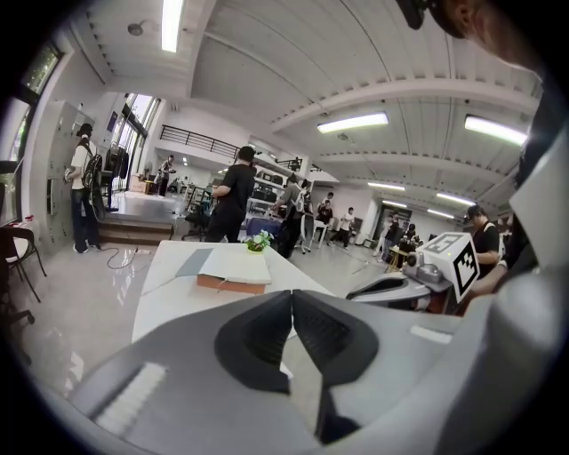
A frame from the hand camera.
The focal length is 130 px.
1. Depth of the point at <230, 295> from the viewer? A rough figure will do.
Approximately 0.41 m
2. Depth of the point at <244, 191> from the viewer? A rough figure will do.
Approximately 1.46 m
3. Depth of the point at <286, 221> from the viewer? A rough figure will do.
Approximately 2.34 m
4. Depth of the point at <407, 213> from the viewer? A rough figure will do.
Approximately 4.80 m
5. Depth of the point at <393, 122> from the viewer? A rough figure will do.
Approximately 1.53 m
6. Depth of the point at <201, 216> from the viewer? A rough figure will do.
Approximately 2.28 m
